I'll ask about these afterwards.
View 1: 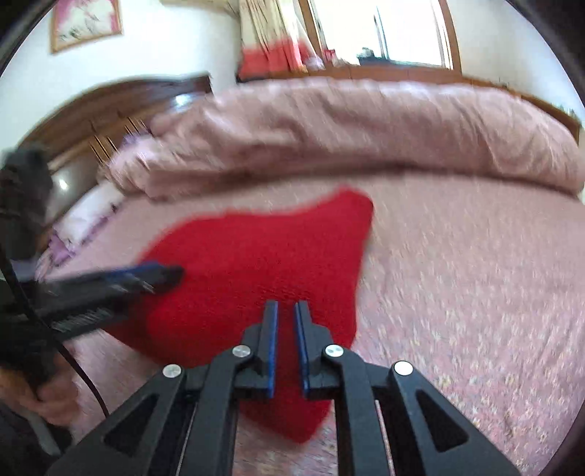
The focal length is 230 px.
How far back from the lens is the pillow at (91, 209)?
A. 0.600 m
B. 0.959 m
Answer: A
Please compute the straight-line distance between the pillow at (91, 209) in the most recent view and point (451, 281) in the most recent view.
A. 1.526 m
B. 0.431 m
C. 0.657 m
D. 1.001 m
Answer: D
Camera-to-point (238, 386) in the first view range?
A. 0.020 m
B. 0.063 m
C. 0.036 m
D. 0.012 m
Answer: B
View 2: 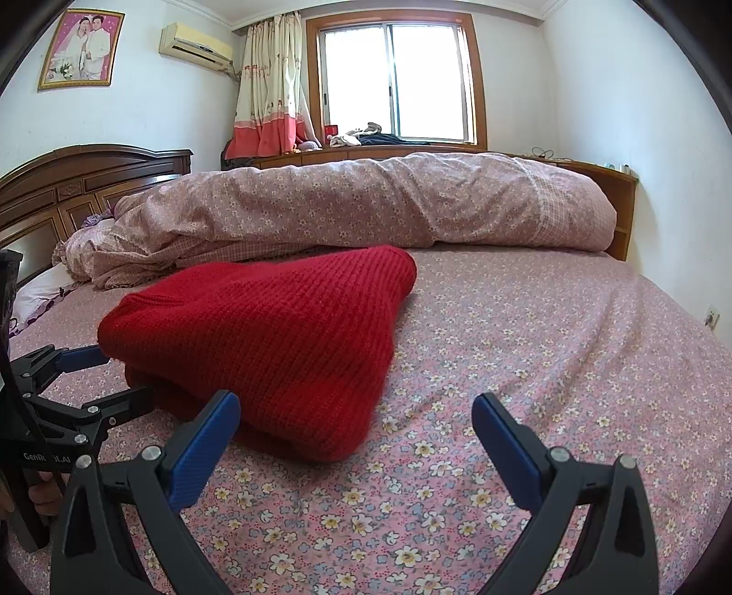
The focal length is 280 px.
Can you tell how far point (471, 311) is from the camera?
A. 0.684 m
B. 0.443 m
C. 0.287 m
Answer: C
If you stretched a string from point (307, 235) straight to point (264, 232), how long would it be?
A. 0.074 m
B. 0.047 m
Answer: A
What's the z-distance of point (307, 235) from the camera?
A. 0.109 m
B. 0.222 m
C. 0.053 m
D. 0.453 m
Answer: D
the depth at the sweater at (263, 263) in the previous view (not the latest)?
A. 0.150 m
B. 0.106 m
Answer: A
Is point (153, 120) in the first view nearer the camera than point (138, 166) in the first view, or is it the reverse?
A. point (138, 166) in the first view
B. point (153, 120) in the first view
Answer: A
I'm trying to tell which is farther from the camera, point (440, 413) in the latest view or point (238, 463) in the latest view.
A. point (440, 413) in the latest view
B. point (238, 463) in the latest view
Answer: A
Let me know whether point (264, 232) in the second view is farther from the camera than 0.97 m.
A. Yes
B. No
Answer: B
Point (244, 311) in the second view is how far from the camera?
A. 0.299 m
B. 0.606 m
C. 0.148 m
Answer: C
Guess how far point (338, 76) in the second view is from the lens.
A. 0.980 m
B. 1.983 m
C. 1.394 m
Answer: B
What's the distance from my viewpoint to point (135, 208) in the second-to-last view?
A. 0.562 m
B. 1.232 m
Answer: A
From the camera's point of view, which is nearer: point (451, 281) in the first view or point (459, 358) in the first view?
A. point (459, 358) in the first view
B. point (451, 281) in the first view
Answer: A
